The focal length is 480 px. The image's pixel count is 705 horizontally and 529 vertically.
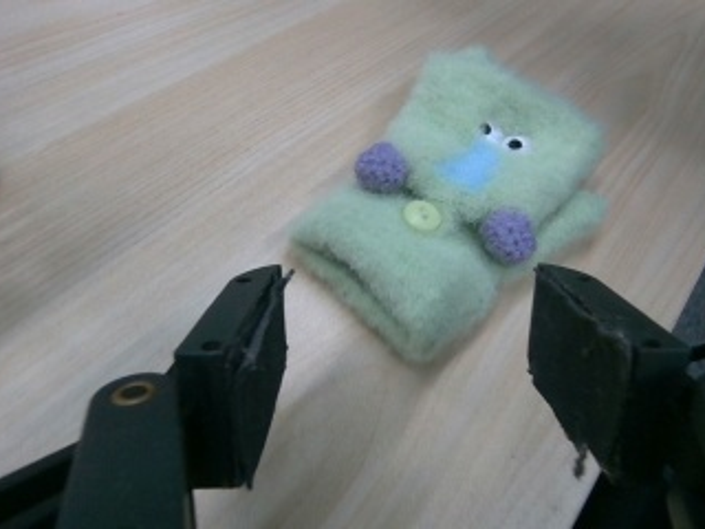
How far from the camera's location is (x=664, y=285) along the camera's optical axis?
0.166 m

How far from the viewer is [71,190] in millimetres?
149

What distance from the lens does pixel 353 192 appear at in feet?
0.474

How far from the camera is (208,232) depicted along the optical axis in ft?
0.487

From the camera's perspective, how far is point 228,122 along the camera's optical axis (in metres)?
0.174

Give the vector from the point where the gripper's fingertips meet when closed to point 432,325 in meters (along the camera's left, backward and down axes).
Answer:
(-0.006, -0.012, 0.009)

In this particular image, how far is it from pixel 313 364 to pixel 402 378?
0.082ft

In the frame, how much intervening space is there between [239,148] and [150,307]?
0.065 metres

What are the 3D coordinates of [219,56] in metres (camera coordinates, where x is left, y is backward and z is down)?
(0.053, -0.191, -0.083)

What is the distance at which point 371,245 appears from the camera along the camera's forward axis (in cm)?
13.2

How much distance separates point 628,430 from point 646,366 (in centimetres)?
1.1

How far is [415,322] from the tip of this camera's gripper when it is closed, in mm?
15

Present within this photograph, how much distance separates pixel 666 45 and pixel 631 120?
76 mm

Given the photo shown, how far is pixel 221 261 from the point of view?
144 mm

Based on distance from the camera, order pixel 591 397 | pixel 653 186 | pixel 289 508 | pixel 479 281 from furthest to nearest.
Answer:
pixel 653 186 > pixel 479 281 > pixel 289 508 > pixel 591 397

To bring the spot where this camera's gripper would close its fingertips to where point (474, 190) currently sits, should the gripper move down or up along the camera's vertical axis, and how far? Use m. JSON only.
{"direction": "up", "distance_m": 0.029}

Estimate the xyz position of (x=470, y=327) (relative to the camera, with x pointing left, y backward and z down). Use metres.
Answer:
(-0.036, -0.145, 0.019)

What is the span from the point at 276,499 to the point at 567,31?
0.252 metres

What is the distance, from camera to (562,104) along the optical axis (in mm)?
169

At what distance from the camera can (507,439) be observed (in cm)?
12.8

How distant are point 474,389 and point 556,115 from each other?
0.327ft

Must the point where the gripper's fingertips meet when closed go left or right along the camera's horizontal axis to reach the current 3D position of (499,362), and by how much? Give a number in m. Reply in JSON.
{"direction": "right", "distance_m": 0.029}

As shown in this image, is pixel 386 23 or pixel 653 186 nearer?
pixel 653 186

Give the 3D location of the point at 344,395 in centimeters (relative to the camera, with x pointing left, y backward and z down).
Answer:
(0.2, -12.8, 3.5)

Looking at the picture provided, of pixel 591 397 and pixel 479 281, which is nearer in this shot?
pixel 591 397

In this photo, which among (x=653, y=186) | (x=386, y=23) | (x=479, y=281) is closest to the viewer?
(x=479, y=281)

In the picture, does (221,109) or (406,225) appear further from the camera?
(221,109)
